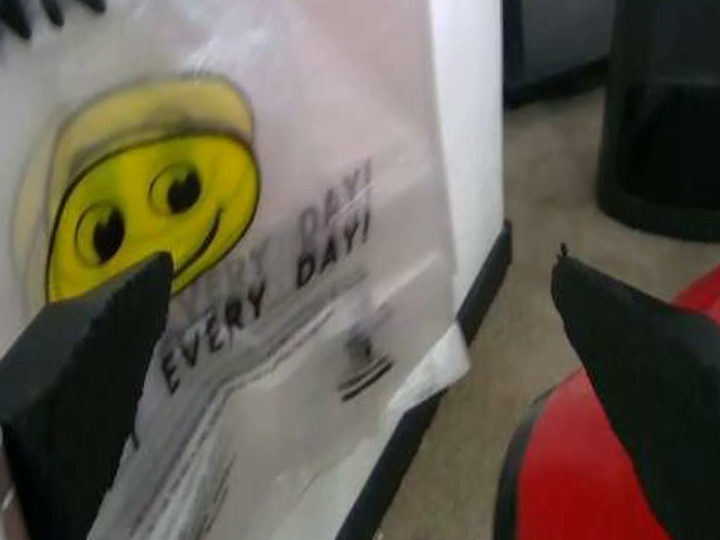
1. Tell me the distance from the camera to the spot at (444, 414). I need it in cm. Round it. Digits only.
58
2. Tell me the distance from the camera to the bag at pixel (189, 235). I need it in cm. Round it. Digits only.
22
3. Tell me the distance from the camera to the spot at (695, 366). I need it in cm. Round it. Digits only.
9
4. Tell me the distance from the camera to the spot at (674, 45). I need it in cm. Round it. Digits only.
61
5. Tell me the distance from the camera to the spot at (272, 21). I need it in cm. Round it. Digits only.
22
